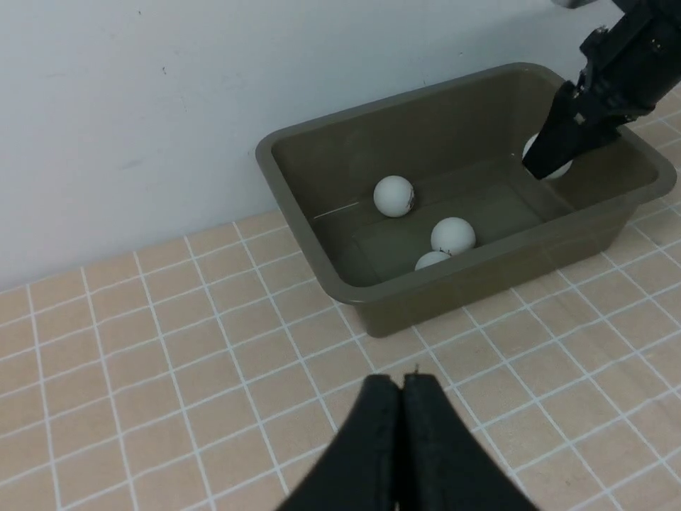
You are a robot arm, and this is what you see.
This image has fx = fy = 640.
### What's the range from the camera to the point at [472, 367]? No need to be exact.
50cm.

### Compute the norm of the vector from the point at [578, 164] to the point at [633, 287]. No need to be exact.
13cm.

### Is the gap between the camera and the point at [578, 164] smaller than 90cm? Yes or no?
Yes.

